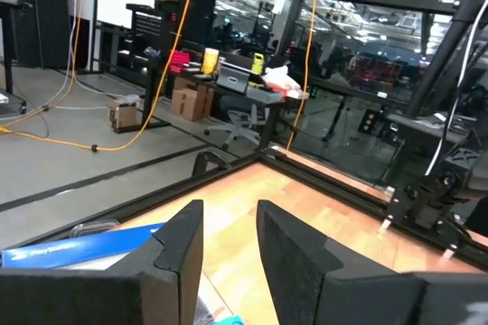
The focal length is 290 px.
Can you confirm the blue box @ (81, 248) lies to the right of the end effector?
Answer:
no
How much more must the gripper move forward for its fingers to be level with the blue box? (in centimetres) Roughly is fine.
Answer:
14
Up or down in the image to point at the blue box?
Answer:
down
